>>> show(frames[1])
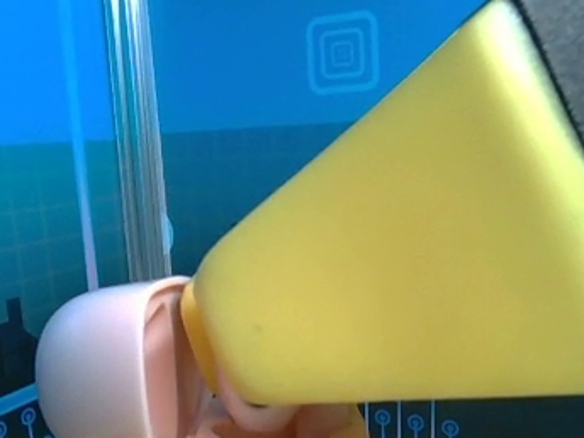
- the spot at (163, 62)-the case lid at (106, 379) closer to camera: The case lid at (106, 379).
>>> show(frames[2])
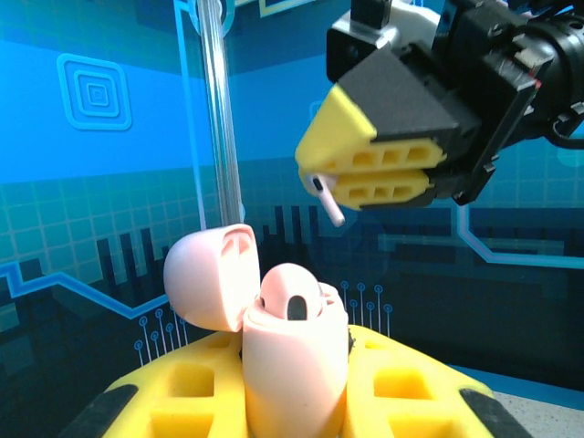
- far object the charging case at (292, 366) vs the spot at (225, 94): The spot at (225, 94).
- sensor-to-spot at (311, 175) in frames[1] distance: 5.9 centimetres.
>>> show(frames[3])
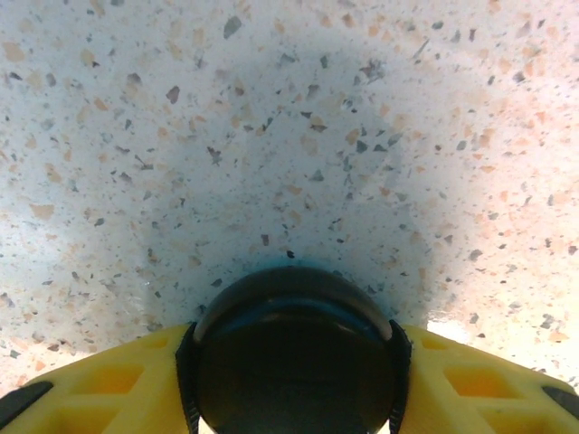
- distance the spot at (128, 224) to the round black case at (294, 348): 4.9 centimetres.
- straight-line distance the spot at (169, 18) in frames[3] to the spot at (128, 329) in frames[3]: 7.7 centimetres.
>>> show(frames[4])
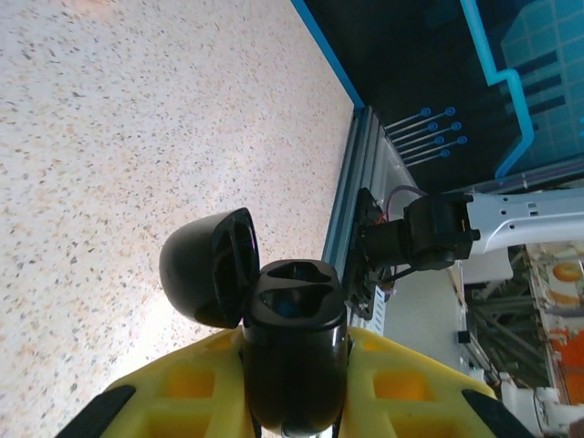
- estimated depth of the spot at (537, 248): 330.7 centimetres.
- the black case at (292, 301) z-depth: 8.0 centimetres.
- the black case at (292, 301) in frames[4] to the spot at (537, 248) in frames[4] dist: 397.4 centimetres.
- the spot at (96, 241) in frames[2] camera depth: 58.8 centimetres.
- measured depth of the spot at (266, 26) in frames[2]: 73.6 centimetres.
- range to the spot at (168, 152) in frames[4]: 28.4 centimetres.
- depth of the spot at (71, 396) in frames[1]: 6.7 centimetres.
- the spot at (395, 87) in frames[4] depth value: 65.2 centimetres.
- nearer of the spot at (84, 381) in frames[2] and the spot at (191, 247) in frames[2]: The spot at (191, 247) in frames[2].
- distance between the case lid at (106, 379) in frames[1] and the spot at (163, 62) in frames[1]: 74.8 centimetres.
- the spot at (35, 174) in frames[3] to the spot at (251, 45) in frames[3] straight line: 5.8 centimetres.
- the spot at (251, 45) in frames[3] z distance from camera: 7.4 centimetres.
